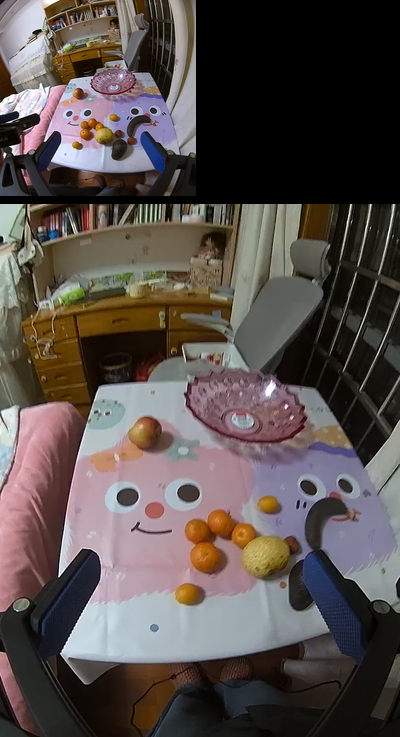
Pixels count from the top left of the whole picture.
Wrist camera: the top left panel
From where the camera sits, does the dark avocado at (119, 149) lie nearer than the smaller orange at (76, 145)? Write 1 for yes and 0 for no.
1
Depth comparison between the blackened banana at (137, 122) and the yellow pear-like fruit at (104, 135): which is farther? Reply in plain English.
Between the blackened banana at (137, 122) and the yellow pear-like fruit at (104, 135), the greater distance from the camera belongs to the blackened banana.
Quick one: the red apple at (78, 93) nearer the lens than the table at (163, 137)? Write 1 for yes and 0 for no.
0
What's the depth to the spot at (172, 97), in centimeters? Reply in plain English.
The distance from the camera to the spot at (172, 97) is 34.4 cm.
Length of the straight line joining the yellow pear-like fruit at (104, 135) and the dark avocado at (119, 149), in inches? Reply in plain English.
The distance of the yellow pear-like fruit at (104, 135) from the dark avocado at (119, 149) is about 2.9 in.
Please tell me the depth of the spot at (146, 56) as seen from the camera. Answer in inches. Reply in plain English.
From the viewpoint of this photo, the spot at (146, 56) is 35.6 in away.
